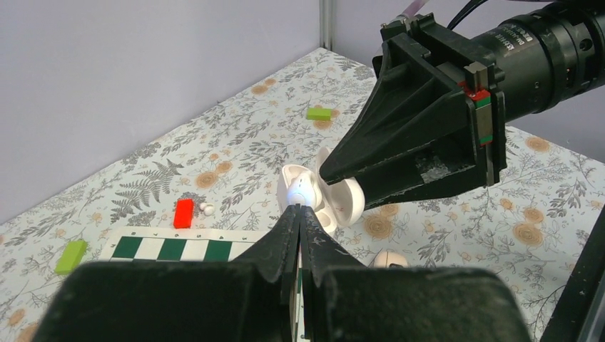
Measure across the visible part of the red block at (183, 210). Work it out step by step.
Actual size ≈ 5.2 cm
Endpoints: (182, 228), (184, 198)
Size in the image = sqrt((184 - 182)^2 + (228 - 198)^2) = 30 px
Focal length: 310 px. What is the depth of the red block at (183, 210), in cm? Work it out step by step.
Distance from the camera = focal length * actual size / size in the image = 310 * 5.2 / 30 = 53.7 cm
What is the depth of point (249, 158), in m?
0.595
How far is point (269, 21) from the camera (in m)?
0.710
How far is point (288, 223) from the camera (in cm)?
11.6
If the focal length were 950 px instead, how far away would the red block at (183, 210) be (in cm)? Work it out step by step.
Distance from the camera = focal length * actual size / size in the image = 950 * 5.2 / 30 = 164.7 cm
